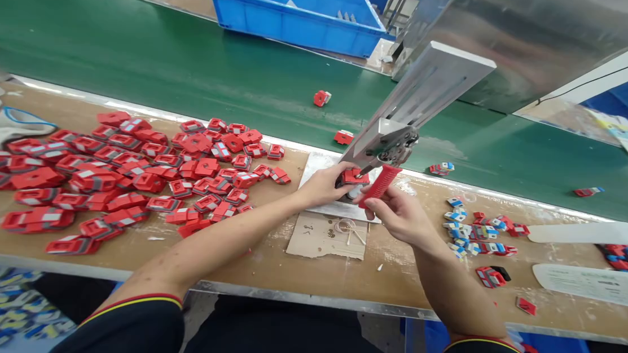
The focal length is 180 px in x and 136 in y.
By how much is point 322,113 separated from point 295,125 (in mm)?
109

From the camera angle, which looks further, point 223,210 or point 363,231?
point 363,231

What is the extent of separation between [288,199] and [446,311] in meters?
0.325

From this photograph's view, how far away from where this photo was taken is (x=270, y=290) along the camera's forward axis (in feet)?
0.948

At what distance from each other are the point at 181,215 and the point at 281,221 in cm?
17.2

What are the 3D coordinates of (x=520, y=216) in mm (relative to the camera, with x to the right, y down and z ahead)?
(606, 158, 494)

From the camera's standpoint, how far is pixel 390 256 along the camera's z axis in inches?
13.93

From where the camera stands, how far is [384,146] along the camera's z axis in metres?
0.256

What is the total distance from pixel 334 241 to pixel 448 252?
0.190m

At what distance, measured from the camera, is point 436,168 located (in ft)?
1.668

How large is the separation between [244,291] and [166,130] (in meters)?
0.486

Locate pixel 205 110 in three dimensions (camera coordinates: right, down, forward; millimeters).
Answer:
(-282, -226, 487)

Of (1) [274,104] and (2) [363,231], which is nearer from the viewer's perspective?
(2) [363,231]

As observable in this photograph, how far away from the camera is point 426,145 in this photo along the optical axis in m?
0.571

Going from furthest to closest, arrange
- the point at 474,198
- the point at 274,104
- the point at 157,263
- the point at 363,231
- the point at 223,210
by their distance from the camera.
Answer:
1. the point at 274,104
2. the point at 474,198
3. the point at 363,231
4. the point at 223,210
5. the point at 157,263

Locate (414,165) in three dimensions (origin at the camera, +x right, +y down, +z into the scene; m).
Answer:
(0.306, -0.042, 0.535)

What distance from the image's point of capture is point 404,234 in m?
0.216

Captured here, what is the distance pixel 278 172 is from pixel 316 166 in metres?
0.088

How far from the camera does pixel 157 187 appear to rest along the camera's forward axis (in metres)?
0.330

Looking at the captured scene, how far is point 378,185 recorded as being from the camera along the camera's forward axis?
0.230 m

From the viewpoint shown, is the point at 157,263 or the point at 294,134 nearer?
the point at 157,263

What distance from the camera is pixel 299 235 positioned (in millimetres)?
340

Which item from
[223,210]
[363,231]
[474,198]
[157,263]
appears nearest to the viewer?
[157,263]
